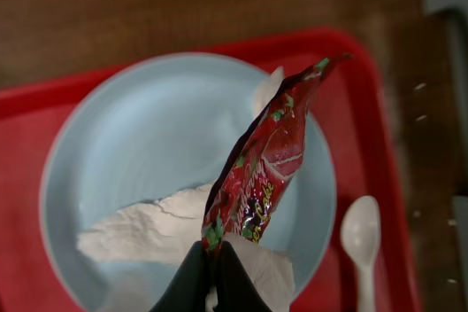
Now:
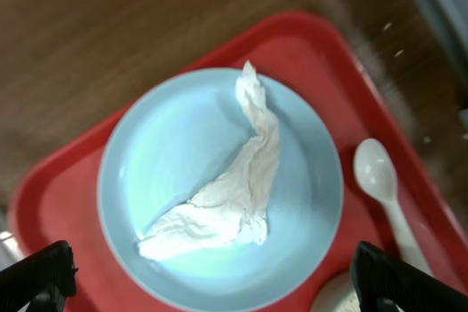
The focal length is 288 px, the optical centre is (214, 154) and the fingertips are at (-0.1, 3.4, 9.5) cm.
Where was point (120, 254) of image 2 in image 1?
[51, 241]
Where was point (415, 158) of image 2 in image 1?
[405, 231]
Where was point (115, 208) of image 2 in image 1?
[64, 184]
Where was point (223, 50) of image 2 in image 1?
[255, 45]
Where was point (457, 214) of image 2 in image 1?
[418, 297]
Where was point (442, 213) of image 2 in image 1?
[408, 291]
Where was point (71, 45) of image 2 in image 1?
out of view
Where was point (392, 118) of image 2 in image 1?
[396, 183]
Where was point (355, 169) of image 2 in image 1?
[343, 224]
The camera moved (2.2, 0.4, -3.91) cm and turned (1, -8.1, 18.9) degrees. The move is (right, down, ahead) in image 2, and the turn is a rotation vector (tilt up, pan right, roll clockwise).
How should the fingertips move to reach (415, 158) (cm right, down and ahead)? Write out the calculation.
In image 1: (405, 231)
Lens distortion: small
Without the rotation = (405, 231) rotated by (-1, 8.1, -18.9) degrees = (489, 164)
Shift in x = 489 - 415 = 74 px
Pixels from centre = 489 - 214 = 275 px
Depth = (focal length * move right - pixels from centre * move ahead) / shift = (288 * 2.2 - 275 * (-3.91)) / 74 = (633.6 - (-1075.25)) / 74 = 1708.85 / 74 = 23.1 cm
Right of the camera ≈ 16.3 cm
Down from the camera ≈ 0.3 cm
Offset = (right, down, depth) - fingertips = (16.3, 0.3, 23.1) - (-0.1, 3.4, 9.5) = (16.4, -3.1, 13.6) cm
If I closed now, would that point be between the fingertips? no
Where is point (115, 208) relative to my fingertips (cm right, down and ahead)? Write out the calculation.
In image 1: (64, 184)
Lens distortion: small
Without the rotation = (64, 184) rotated by (-1, 8.1, -18.9) degrees = (129, 225)
Shift in y = 225 - 208 = 17 px
Pixels from centre = 225 - 154 = 71 px
Depth = (focal length * move down - pixels from centre * move ahead) / shift = (288 * 0.4 - 71 * (-3.91)) / 17 = (115.2 - (-277.61)) / 17 = 392.81 / 17 = 23.1 cm
Right of the camera = (x - centre x) * depth / focal length = (115 - 214) * 23.1 / 288 = -7.9 cm
Down from the camera = (y - centre y) * depth / focal length = (208 - 154) * 23.1 / 288 = 4.3 cm
Offset = (right, down, depth) - fingertips = (-7.9, 4.3, 23.1) - (-0.1, 3.4, 9.5) = (-7.8, 0.9, 13.6) cm
If I closed now, would that point be between the fingertips? no
